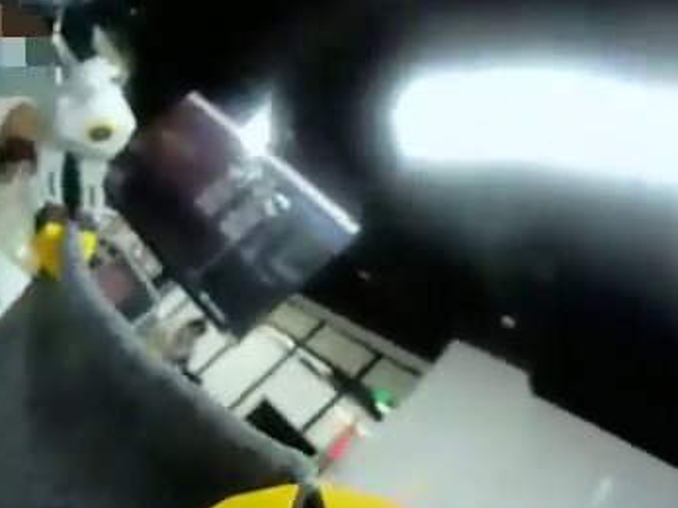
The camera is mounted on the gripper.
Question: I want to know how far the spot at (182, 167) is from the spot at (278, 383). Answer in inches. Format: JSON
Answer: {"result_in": 162.0}

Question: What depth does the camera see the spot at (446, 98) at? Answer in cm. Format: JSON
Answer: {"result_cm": 169.0}

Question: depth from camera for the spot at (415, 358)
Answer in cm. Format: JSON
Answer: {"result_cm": 413.7}

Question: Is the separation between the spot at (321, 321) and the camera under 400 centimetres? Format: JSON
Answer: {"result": false}

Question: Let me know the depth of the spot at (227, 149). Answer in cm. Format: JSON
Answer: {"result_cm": 93.6}

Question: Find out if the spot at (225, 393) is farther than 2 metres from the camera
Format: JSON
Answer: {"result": true}

